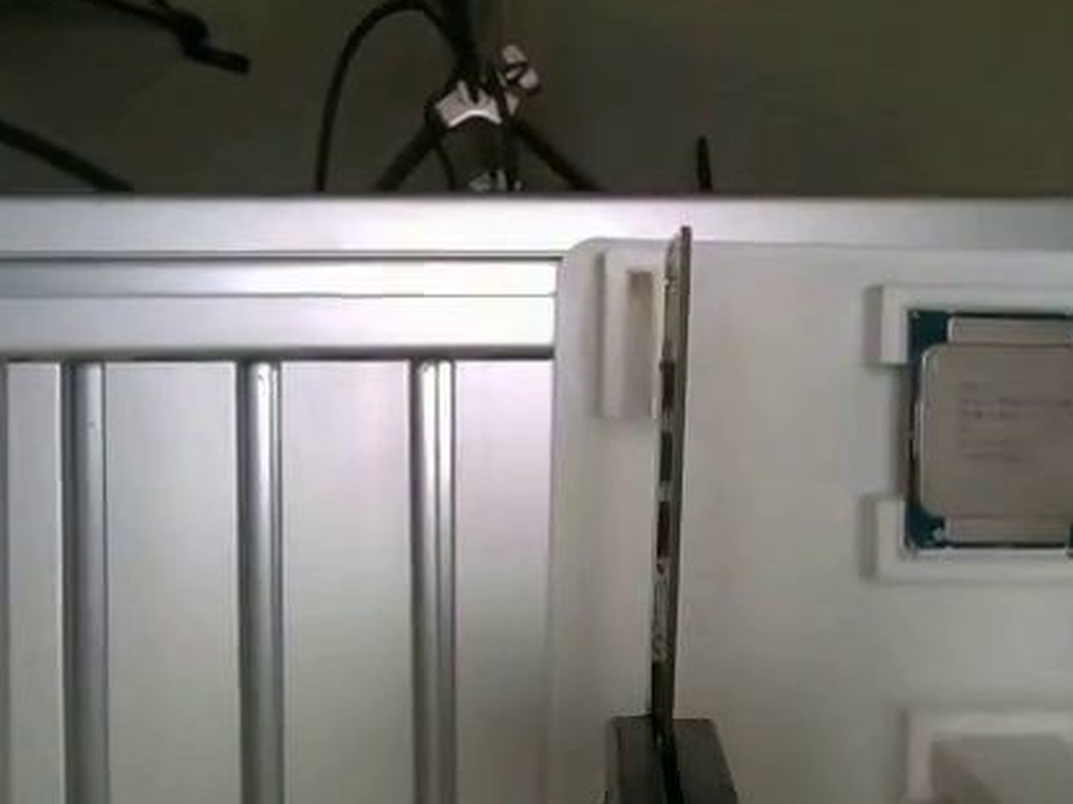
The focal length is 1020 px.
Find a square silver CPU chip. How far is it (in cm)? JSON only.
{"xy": [1007, 383], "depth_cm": 21.9}
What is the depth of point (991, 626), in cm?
23.0
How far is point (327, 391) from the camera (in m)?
0.233
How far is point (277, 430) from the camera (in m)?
0.233
